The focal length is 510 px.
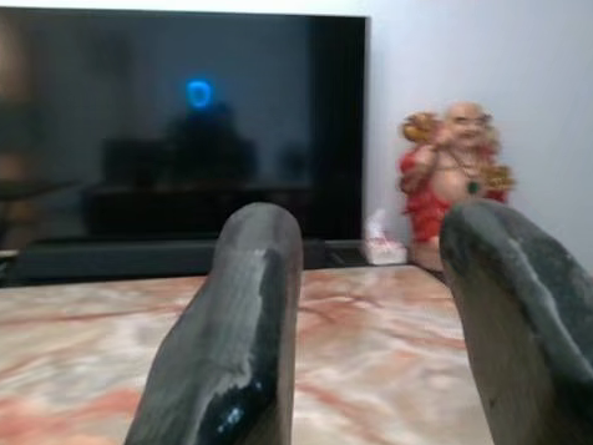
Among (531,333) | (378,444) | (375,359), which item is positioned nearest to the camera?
(531,333)

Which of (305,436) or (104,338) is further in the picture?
(104,338)

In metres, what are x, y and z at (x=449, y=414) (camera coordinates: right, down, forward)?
(0.129, 0.162, 0.414)

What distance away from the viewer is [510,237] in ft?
0.254

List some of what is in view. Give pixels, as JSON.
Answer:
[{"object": "black television", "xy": [150, 131]}]

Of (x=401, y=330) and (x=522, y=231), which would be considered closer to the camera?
(x=522, y=231)

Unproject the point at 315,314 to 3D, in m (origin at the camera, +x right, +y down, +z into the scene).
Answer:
(0.025, 0.118, 0.637)

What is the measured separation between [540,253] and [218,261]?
0.049 meters

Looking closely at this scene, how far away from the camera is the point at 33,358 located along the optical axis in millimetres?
528

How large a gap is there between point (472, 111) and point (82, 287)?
1051 millimetres

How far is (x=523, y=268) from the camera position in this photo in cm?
7.0

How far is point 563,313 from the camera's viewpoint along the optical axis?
62mm

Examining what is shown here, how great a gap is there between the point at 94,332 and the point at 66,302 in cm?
15.0

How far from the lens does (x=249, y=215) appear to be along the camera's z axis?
92mm

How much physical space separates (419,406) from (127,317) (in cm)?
39.1

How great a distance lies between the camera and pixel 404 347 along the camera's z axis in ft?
1.774

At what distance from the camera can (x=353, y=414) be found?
418mm

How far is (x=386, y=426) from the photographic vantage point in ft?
1.311
